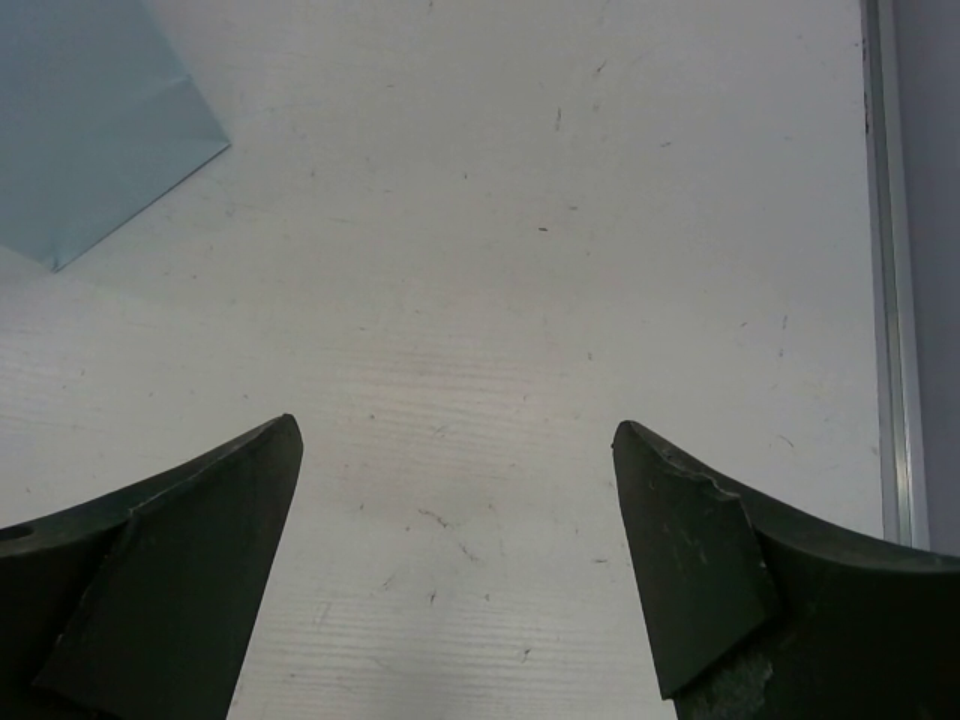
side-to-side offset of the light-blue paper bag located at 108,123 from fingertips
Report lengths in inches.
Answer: From here, 6.1in to the left.
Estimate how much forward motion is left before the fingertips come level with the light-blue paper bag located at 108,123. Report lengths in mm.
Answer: About 158mm along the axis.
